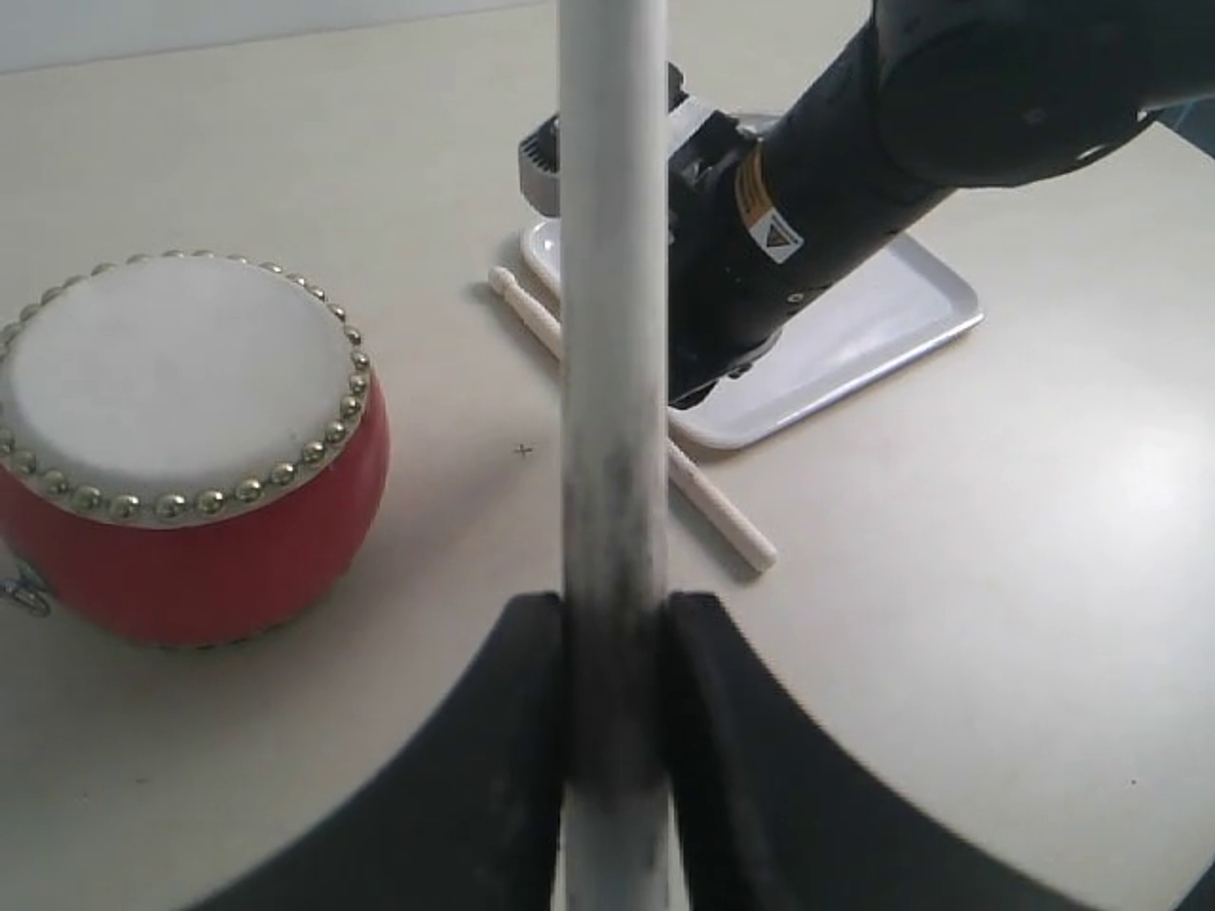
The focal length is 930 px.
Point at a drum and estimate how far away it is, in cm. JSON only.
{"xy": [196, 422], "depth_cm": 30.6}
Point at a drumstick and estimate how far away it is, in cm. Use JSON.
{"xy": [690, 479], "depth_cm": 46.3}
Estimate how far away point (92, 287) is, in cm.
33.4
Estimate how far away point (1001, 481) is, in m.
0.51
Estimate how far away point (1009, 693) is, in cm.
42.5
